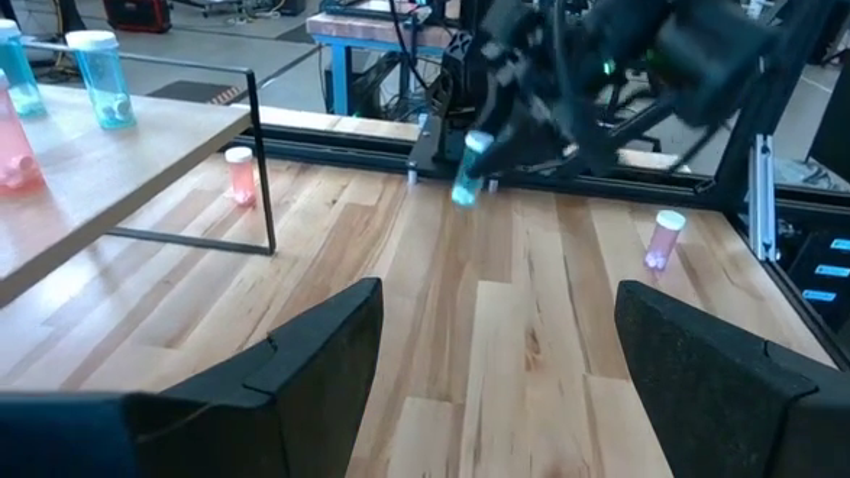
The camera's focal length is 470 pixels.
In the photo, do the fingertips sit to the right or to the left of the pink bottle at (671, 219)?
Answer:
left
which way should the gripper go, right or left, to give the white cap at (84, 41) more room?
Answer:
right
gripper goes 0.2 meters forward, fingertips past the pink bottle at (671, 219)? (yes/no)
Answer:
no
